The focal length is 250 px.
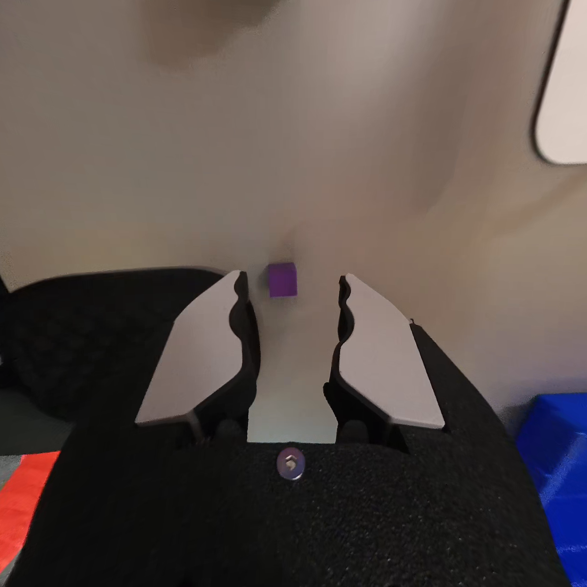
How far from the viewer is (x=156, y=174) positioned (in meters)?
0.161

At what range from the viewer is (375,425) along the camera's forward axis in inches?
2.53

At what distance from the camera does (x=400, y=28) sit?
14.6 cm

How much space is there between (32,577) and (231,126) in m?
0.190

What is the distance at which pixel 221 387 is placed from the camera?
2.68 inches

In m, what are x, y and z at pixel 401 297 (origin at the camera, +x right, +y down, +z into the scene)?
(0.092, 0.003, 0.210)

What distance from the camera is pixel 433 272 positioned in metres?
0.204

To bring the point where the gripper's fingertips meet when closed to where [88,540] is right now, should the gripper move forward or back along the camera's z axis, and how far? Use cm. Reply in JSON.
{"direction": "back", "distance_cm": 10.4}

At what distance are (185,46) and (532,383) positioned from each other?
41.0cm

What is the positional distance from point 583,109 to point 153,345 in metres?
0.294

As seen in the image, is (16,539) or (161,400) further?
(16,539)

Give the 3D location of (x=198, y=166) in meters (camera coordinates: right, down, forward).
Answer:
(-0.062, -0.084, 0.162)

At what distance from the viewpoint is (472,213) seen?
0.621ft

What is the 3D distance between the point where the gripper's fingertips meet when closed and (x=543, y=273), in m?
0.228

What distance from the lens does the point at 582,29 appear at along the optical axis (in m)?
0.150

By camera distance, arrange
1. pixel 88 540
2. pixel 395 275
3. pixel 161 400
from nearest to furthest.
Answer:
pixel 88 540, pixel 161 400, pixel 395 275

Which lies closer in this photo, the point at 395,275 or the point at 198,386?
the point at 198,386

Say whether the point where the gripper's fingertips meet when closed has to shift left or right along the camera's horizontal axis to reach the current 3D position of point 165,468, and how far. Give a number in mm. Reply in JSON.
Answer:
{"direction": "left", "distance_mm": 25}

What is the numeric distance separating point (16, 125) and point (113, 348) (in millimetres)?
147

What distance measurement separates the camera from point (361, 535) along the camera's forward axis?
0.041m

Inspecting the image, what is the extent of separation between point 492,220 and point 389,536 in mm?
228

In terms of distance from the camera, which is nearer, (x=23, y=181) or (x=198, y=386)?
(x=198, y=386)

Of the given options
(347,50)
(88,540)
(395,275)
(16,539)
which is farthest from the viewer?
(16,539)

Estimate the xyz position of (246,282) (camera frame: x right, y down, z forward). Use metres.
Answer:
(-0.034, -0.008, 0.181)

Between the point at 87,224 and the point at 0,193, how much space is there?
0.050 meters

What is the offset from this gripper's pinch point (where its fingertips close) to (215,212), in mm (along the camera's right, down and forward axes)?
(-55, -48, 29)

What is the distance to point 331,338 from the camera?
0.219 meters
